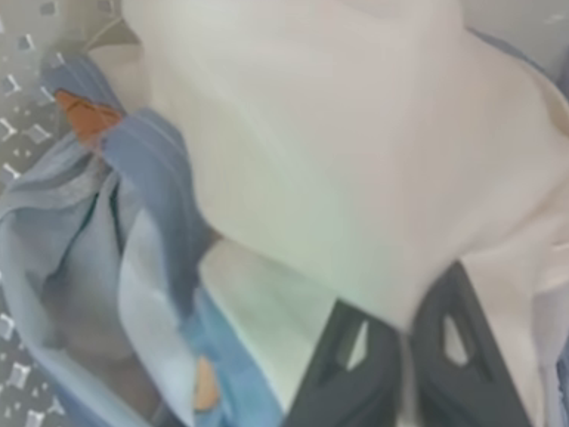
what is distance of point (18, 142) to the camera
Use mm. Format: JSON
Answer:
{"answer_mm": 174}
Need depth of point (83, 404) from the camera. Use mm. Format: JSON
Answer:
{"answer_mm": 177}
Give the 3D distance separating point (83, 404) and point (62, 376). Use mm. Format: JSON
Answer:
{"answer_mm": 8}
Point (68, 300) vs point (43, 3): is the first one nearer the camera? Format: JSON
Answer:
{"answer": false}
